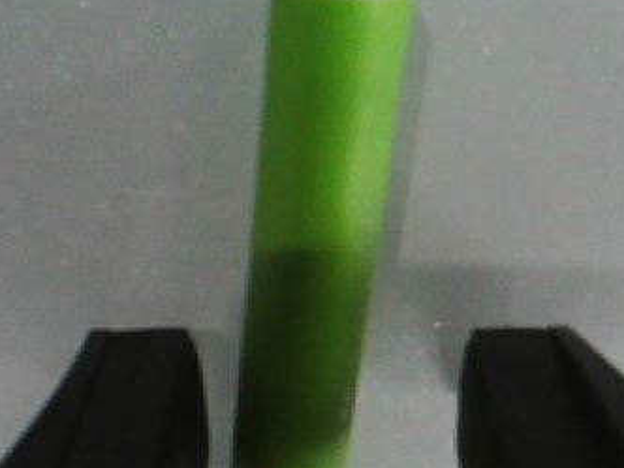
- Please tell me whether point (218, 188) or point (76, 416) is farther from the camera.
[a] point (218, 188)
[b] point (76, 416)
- [a]
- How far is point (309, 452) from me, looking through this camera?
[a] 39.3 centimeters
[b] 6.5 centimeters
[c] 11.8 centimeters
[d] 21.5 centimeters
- [c]
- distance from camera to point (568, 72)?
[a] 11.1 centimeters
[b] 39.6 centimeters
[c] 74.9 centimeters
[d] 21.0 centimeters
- [a]
